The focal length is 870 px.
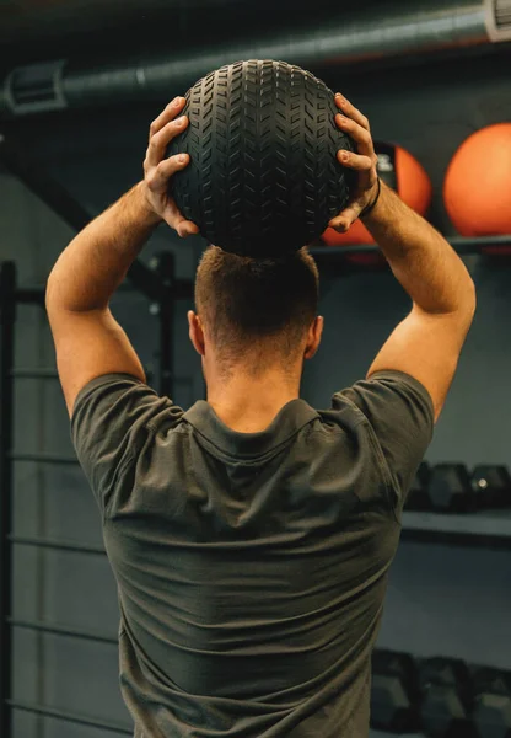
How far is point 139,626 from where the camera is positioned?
125cm

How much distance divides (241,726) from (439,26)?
210 centimetres

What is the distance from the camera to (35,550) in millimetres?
3699

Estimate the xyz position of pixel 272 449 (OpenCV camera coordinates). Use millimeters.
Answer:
(22, 107, 1158)

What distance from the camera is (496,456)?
285 cm

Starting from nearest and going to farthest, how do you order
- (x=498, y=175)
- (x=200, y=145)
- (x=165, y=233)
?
(x=200, y=145) → (x=498, y=175) → (x=165, y=233)

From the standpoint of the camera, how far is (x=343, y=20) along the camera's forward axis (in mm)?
2656

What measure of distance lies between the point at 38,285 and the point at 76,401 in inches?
89.2

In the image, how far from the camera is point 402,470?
3.91 ft

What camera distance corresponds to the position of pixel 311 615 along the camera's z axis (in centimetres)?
116

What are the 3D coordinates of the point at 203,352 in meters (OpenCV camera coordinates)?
(-0.08, -0.03, 1.31)

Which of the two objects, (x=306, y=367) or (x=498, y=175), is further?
(x=306, y=367)

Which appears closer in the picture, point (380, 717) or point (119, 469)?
point (119, 469)

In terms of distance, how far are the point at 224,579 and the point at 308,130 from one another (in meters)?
0.59

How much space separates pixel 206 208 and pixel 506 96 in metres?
2.02

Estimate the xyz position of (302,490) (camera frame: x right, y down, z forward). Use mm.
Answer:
(62, 159, 1139)

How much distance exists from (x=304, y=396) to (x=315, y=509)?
205 centimetres

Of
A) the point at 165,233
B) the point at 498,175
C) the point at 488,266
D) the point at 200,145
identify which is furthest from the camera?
the point at 165,233

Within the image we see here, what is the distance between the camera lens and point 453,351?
135 centimetres

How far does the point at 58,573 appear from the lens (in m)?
3.64

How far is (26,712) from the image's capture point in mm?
3674

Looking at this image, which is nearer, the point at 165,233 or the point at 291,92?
the point at 291,92

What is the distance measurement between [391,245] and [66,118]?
2693mm
